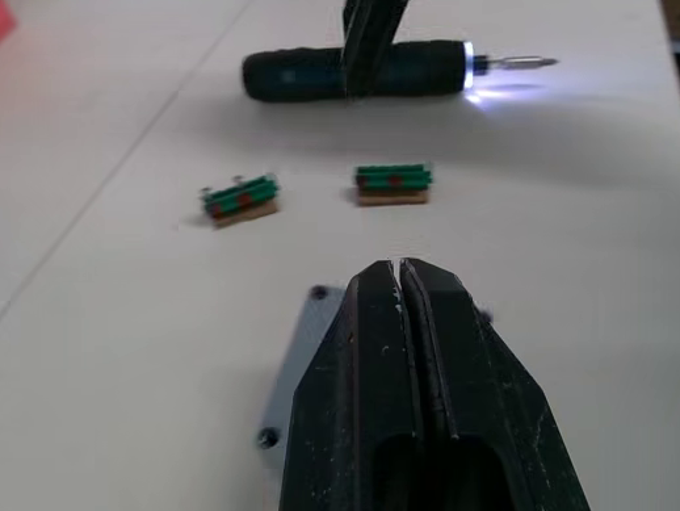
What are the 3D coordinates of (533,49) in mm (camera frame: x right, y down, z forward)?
(160, -171, 415)

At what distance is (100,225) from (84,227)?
10 mm

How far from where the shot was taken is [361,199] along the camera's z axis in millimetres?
314

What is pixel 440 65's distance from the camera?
0.355 m

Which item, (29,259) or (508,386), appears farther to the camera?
(29,259)

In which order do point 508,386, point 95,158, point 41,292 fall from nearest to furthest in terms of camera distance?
1. point 508,386
2. point 41,292
3. point 95,158

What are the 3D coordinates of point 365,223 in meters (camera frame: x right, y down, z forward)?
(0.015, -0.019, 0.308)

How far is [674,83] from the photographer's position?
373 millimetres

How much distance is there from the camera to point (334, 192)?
327 millimetres

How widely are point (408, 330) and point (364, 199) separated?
246 mm

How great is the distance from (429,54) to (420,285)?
1.039 feet

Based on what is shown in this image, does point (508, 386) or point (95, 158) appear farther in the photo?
point (95, 158)

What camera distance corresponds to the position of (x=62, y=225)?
33.7 cm

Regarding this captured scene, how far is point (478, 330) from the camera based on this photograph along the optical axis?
71 millimetres

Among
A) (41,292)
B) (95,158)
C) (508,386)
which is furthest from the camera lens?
(95,158)

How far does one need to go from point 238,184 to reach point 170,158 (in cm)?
8.3

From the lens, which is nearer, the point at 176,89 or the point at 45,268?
the point at 45,268

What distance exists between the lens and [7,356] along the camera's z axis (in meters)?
0.277

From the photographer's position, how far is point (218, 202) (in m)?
0.310

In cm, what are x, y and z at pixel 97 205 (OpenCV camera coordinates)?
(-16.3, -3.4, 34.5)

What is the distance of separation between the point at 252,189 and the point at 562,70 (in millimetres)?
262

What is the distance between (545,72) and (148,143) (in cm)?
30.9

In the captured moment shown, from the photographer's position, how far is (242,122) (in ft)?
1.264
